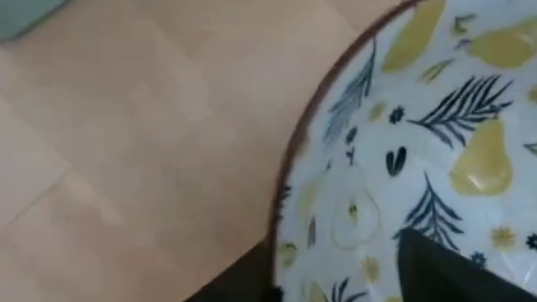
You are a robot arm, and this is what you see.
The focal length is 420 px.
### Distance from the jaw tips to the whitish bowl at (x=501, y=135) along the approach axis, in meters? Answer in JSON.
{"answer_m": 0.025}

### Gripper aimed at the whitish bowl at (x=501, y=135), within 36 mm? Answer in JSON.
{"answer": false}

